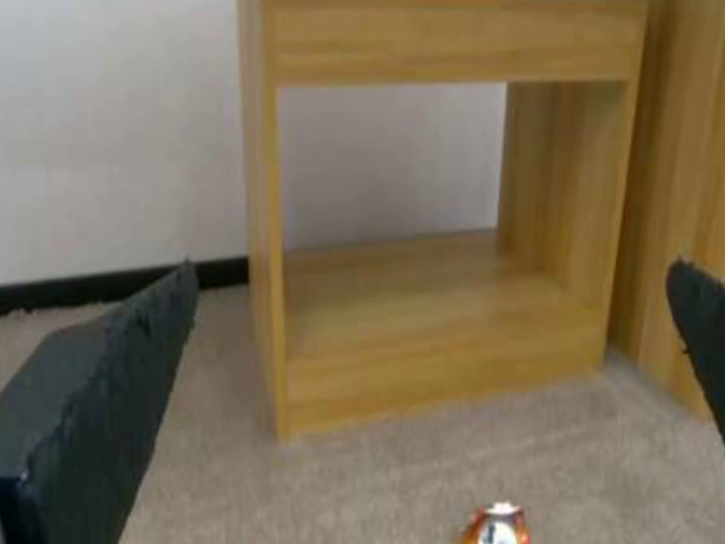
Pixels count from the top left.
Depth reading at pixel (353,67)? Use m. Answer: 0.762 m.
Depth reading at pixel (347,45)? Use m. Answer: 0.753 m.
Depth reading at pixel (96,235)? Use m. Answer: 1.196 m.
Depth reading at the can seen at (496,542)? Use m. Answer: 0.673 m.
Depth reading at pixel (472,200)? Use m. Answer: 1.422 m.
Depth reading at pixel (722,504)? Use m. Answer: 0.766 m.
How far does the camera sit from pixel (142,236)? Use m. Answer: 1.223 m.
